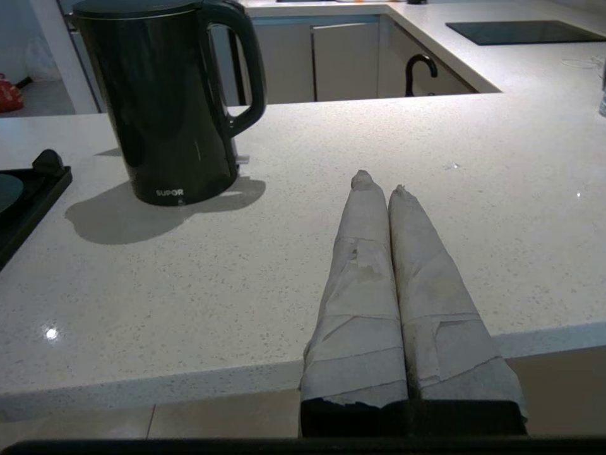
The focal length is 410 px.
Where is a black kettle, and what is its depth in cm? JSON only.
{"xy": [163, 102], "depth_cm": 45.4}
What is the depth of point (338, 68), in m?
1.873
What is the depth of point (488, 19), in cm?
144.6
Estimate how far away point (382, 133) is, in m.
0.683
